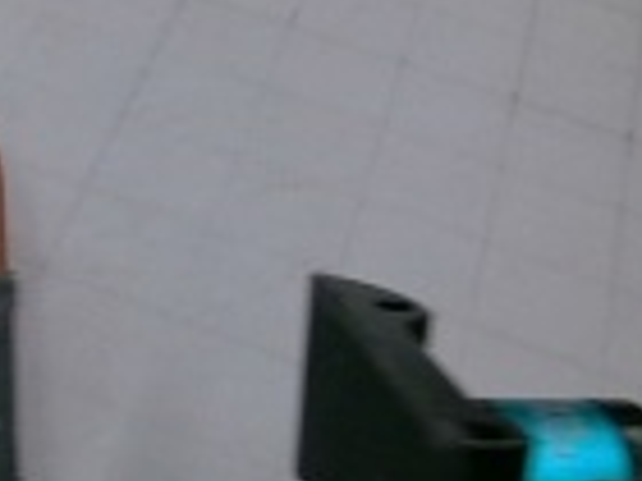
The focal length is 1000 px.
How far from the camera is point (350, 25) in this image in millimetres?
224

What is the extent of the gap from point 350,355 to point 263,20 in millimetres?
135

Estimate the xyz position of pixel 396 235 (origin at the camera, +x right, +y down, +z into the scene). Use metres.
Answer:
(0.013, -0.001, 0.193)

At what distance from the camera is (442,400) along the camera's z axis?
0.279 ft

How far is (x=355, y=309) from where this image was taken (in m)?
0.101

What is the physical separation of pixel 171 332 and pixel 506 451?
96 millimetres

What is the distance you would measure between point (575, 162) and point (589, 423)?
0.444 ft

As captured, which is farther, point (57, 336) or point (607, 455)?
point (57, 336)

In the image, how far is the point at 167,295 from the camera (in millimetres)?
171

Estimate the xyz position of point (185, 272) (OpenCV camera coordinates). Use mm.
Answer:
(-24, 6, 175)

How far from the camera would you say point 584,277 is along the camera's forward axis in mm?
199

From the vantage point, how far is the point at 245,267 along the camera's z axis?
0.587ft

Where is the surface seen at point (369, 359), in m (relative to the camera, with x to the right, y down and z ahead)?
(0.004, 0.011, 0.092)

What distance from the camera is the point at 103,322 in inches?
6.46

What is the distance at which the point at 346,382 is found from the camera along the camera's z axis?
9.8 cm

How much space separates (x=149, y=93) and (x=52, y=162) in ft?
0.088

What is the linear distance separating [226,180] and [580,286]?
66mm

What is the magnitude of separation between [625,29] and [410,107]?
2.36 inches

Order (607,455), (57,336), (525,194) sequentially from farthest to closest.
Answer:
(525,194) → (57,336) → (607,455)

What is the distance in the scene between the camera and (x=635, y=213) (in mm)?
212

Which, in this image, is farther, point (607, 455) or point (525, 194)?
point (525, 194)

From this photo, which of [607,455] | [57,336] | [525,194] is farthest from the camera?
[525,194]

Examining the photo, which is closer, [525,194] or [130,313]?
[130,313]
